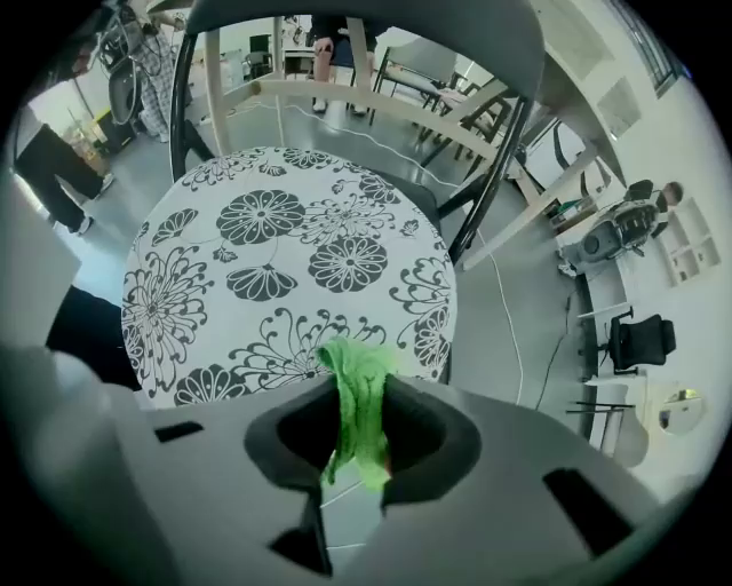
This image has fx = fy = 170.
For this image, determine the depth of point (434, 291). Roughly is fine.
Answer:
I'd estimate 19 cm.
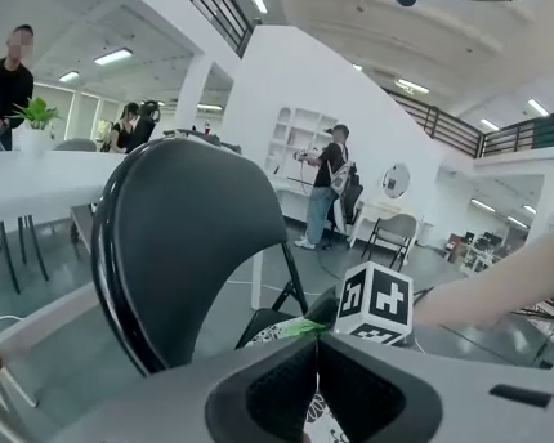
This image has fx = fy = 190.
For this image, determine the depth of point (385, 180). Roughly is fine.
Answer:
I'd estimate 276 cm.
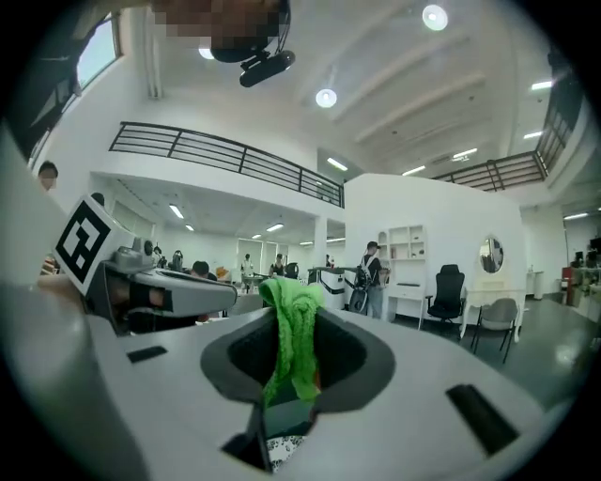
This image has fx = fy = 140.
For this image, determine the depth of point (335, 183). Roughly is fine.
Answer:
I'd estimate 396 cm.
